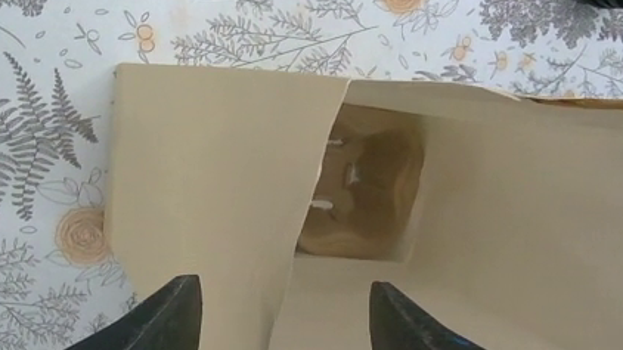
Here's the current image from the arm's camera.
1. Which direction, left or right, aligns the end effector with the cardboard cup carrier seen at column 362, row 180? Reply in plain English.
Relative to my fingers, the cardboard cup carrier seen at column 362, row 180 is on my right.
2. Which direction, left or right, aligns the end effector with the bag seen at column 536, row 232? Reply in plain English.
Relative to my fingers, the bag seen at column 536, row 232 is on my right.
3. What advance is still needed to bring the fingertips level with the cardboard cup carrier seen at column 362, row 180? Reply in plain English.
In the gripper's forward direction, the gap from the tips to the cardboard cup carrier seen at column 362, row 180 measures 8.9 in.
4. how far is the bag seen at column 536, row 232 in front of gripper along the direction its pointing
Reply in plain English.
Along where the gripper points, the separation between its tips and the bag seen at column 536, row 232 is 5.0 in.
